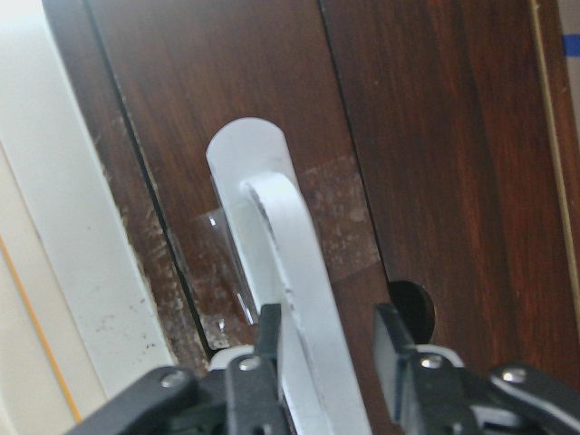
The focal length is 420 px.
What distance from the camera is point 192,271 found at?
0.160m

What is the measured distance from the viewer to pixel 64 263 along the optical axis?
0.496 feet

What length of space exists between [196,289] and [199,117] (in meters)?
0.064

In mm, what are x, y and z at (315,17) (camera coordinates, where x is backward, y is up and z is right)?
(-161, 75, 7)

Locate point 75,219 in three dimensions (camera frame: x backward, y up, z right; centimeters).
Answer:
(-15.0, -0.1, -7.9)

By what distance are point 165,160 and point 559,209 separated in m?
0.180

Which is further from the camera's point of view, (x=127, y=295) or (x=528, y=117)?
(x=528, y=117)

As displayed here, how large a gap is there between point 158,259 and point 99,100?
0.059m

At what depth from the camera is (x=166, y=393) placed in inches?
3.66

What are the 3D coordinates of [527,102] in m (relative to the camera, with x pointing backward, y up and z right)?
(-0.190, 0.051, 0.103)

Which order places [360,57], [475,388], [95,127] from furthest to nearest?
[360,57] > [95,127] > [475,388]

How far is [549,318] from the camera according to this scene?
20.9 centimetres

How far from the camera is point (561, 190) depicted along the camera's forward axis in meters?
0.200

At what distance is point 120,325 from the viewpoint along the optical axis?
159 mm

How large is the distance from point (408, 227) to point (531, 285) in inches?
2.90

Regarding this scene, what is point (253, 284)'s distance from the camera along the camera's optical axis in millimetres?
162

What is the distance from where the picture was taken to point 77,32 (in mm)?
141

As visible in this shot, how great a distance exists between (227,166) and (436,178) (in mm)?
90

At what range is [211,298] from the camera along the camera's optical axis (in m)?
0.163

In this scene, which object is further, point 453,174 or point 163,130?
point 453,174

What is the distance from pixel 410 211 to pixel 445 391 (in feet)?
0.323

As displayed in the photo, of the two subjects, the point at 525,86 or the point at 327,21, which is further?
the point at 525,86

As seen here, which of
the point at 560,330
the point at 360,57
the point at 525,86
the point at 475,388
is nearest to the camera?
the point at 475,388
